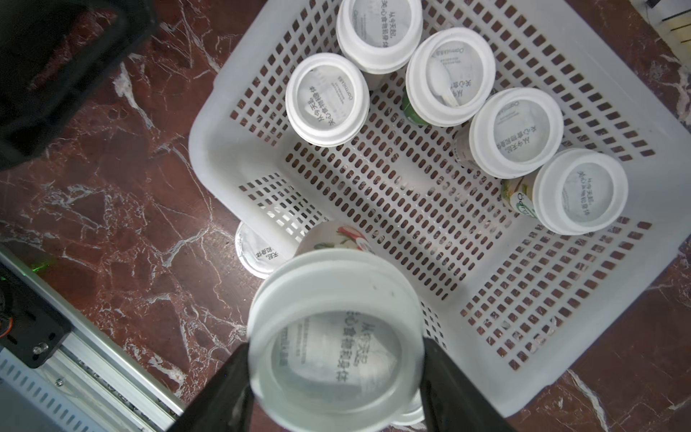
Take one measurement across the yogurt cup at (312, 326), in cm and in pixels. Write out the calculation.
Actual span ≈ 6.2 cm
Opposite edges: (247, 326), (421, 326)
Span in pixels = 421 − 247 = 174 px
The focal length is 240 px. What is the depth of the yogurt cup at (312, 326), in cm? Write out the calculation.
Depth = focal length × actual span / span in pixels = 240 × 6.2 / 174 = 8.6 cm
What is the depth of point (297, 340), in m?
0.093
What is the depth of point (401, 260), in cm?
29.7
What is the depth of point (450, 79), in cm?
20.7
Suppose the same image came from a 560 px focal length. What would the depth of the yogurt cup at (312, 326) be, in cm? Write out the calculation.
Depth = focal length × actual span / span in pixels = 560 × 6.2 / 174 = 20.0 cm
